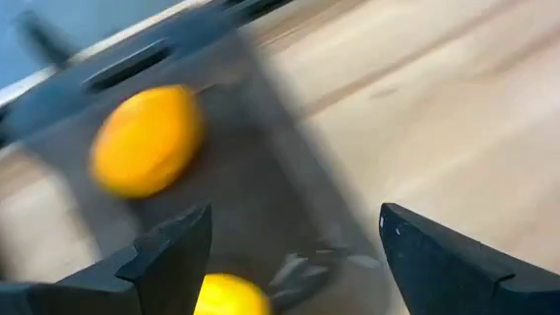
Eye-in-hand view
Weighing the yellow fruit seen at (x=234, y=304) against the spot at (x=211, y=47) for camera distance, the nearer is the yellow fruit seen at (x=234, y=304).
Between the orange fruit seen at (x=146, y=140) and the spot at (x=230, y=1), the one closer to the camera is the orange fruit seen at (x=146, y=140).
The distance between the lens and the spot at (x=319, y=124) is 253 millimeters.
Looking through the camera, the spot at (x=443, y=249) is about 74 millimeters away.
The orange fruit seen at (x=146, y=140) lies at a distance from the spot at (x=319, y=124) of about 129 millimeters.
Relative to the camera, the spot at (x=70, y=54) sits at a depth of 258 millimeters.
